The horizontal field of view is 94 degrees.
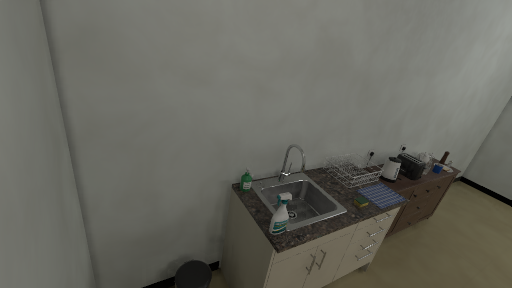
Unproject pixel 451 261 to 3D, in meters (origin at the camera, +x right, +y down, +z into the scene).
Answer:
(2.161, 1.299, 2.648)

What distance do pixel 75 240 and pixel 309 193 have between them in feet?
4.989

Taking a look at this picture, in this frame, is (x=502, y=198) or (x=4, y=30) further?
(x=502, y=198)

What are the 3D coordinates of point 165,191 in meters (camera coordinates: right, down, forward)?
(-0.570, 0.299, 1.509)

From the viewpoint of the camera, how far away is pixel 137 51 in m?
1.100

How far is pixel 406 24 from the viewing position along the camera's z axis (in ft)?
6.220

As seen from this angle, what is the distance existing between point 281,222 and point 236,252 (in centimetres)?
64.9

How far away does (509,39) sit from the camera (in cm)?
290.3

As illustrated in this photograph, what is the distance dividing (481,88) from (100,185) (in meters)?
4.342

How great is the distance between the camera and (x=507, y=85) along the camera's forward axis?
3559 mm

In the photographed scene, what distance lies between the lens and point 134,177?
1367mm

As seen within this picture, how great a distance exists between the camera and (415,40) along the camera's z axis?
2.040 meters

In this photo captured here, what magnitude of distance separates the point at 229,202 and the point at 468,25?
282.3 centimetres

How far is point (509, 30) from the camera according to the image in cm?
279.7

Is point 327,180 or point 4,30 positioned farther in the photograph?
point 327,180

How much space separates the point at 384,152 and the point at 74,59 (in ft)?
9.109

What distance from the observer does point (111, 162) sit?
1267 millimetres

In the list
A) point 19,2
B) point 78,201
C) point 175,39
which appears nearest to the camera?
point 19,2

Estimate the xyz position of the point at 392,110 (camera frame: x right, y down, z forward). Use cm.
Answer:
(134.1, -32.9, 235.4)

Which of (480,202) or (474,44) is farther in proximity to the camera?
(480,202)

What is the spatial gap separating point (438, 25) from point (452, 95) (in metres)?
1.133

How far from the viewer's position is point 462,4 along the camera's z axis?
83.99 inches

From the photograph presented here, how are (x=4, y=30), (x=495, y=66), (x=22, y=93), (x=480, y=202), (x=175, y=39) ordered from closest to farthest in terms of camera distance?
(x=4, y=30)
(x=22, y=93)
(x=175, y=39)
(x=495, y=66)
(x=480, y=202)
